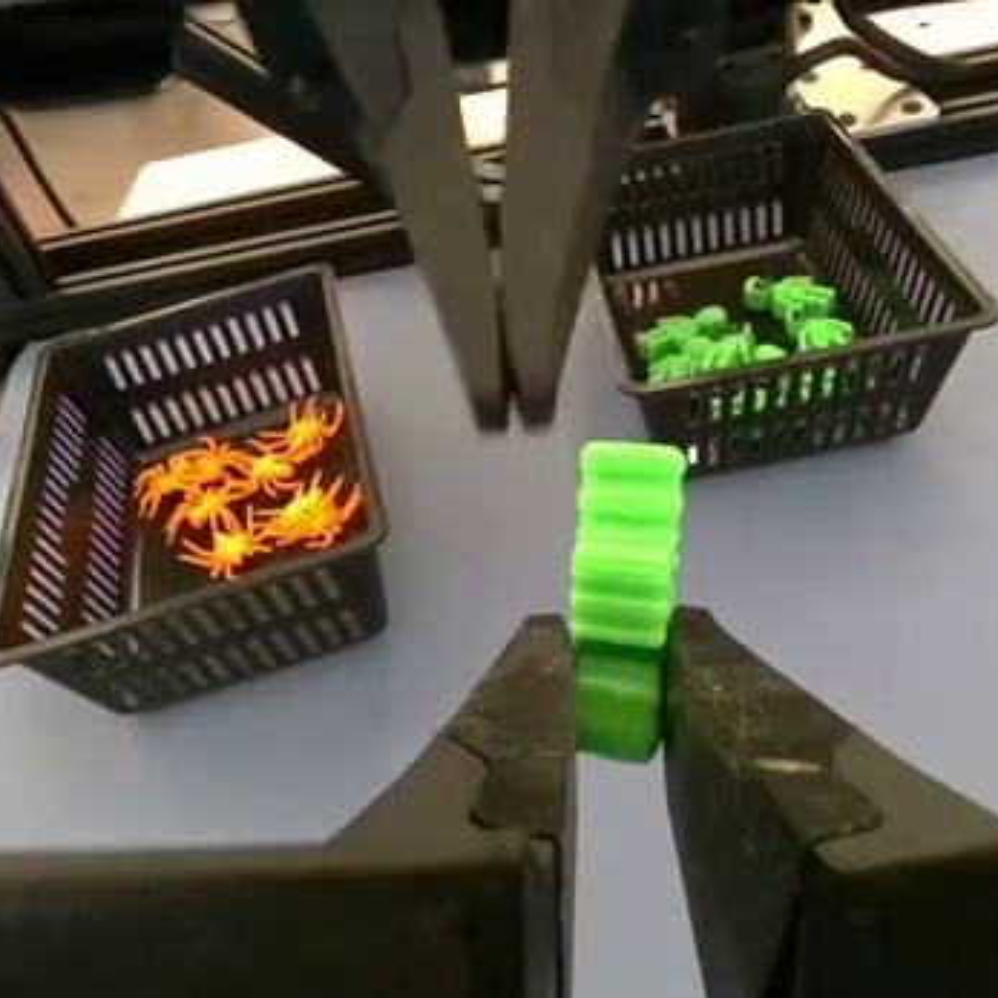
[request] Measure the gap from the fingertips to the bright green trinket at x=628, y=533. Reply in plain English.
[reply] Measured at the fingertips, my distance to the bright green trinket at x=628, y=533 is 1.9 centimetres.
